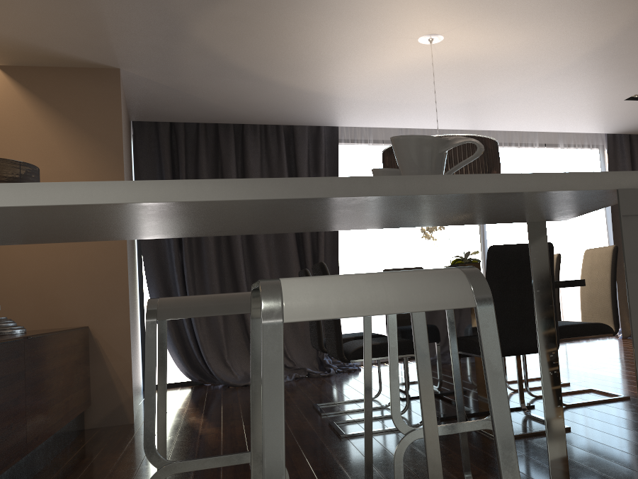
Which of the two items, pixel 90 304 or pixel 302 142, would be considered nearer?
pixel 90 304

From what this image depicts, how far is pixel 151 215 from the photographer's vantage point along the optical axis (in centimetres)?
133

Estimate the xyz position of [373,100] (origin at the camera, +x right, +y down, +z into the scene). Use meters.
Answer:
(0.50, -1.26, 5.64)

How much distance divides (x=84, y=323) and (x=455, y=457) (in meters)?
2.82

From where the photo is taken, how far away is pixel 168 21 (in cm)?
394

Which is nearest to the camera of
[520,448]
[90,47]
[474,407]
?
[520,448]

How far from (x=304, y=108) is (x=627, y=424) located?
389 cm

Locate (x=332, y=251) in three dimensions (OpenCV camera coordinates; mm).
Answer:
(147, 131, 6634)

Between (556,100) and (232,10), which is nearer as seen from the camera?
(232,10)

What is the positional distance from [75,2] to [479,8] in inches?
92.7

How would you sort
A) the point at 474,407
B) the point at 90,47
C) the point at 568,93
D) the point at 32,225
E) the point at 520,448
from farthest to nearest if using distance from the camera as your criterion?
the point at 568,93 → the point at 90,47 → the point at 474,407 → the point at 520,448 → the point at 32,225

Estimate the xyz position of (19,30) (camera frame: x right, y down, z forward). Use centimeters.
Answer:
(-179, -126, 403)

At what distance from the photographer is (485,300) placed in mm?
918

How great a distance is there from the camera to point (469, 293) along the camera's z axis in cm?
92

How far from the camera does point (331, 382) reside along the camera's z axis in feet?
18.5

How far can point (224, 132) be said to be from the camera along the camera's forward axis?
6.38m

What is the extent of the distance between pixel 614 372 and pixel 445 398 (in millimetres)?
1531

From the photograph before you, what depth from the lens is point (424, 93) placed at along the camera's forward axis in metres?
5.46

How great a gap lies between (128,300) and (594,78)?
4197 mm

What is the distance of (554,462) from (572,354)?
15.1 feet

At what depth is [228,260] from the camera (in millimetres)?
6310

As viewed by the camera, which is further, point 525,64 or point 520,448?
point 525,64

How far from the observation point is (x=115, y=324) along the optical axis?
4508 millimetres
